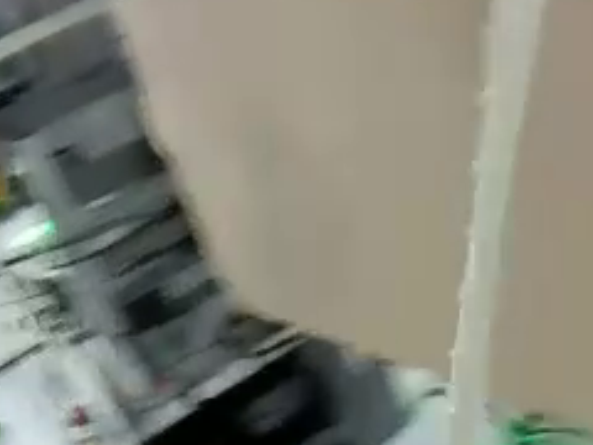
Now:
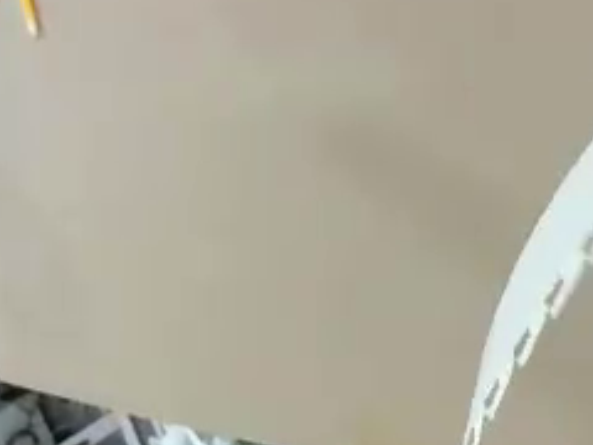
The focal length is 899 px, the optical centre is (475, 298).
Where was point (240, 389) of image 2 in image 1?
[525, 354]
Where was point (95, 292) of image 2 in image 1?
[360, 236]
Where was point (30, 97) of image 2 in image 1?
[292, 31]
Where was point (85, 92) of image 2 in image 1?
[360, 33]
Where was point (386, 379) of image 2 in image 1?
out of view
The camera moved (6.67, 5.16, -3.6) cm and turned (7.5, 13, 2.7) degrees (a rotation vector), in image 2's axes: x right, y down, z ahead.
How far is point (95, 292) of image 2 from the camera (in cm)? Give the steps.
Same point in image 1: (360, 236)
Lens distortion: too large to triangulate
Depth by eye ≈ 67.6 cm
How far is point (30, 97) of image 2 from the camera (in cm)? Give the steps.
Same point in image 1: (292, 31)
Lens distortion: too large to triangulate
Depth by eye ≈ 61.3 cm
